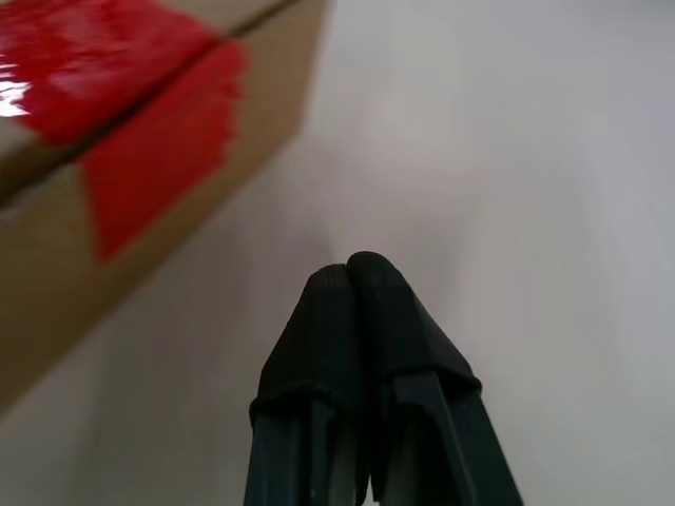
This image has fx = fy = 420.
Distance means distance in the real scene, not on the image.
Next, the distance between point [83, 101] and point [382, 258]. 61 millimeters.
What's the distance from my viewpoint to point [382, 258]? 84 millimeters.
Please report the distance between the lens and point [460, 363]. 63 millimeters.
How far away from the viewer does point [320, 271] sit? 85 millimeters.
